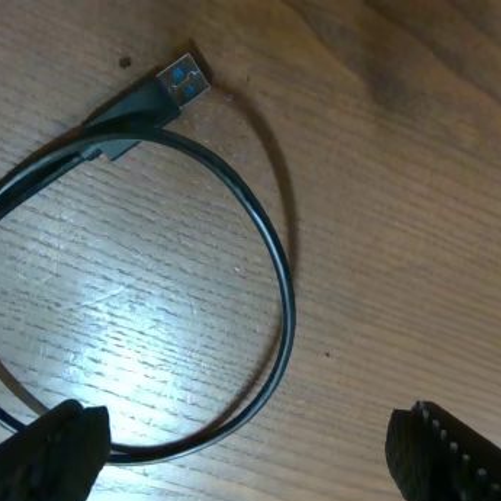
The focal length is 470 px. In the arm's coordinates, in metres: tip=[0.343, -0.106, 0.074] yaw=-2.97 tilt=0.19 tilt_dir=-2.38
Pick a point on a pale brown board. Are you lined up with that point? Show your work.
Pale brown board: at (490, 125)
Where the gripper would land: (211, 276)
Offset right in the picture ≈ 0.100 m
Offset up in the picture ≈ 0.054 m
Picture right, in the arm's axes = (cos(yaw), sin(yaw)) = (cos(-2.97), sin(-2.97)) = (-0.985, -0.171)
Picture up, in the arm's axes = (-sin(yaw), cos(yaw)) = (0.171, -0.985)
Move = offset right × picture right + offset up × picture up = 0.100 × (-0.985, -0.171) + 0.054 × (0.171, -0.985) = (-0.089, -0.070) m
New position = tip + move = (0.343, -0.106) + (-0.089, -0.070) = (0.254, -0.176) m
Distance to move = √((-0.089)² + (-0.070)²) = 0.113 m
Lined up (within 0.02 m)? 0.113 ≥ 0.02, so no
